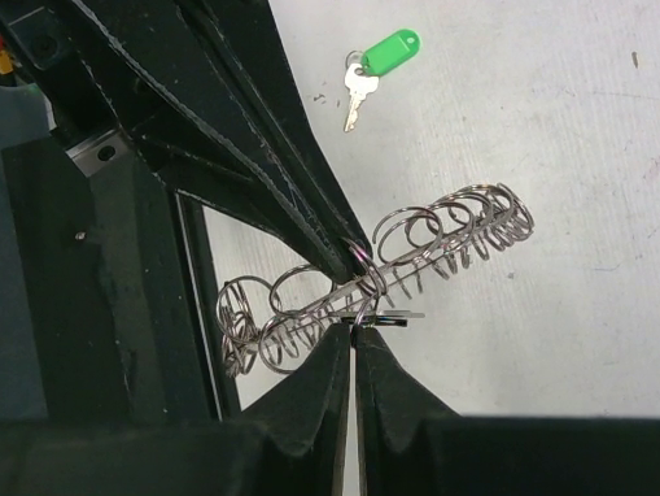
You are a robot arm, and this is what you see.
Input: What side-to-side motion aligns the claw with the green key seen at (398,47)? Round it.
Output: 3 cm to the right
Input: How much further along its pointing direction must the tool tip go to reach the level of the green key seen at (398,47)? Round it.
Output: 30 cm
